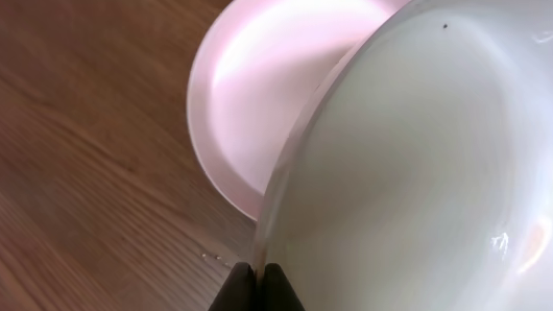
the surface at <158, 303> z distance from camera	31 cm.
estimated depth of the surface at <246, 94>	27 cm.
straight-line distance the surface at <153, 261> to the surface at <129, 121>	13 cm.
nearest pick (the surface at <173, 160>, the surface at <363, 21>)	The surface at <363, 21>.
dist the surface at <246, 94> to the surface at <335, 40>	8 cm.
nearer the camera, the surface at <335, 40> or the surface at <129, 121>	The surface at <335, 40>.
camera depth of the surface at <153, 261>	31 cm.
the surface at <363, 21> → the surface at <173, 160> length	19 cm.
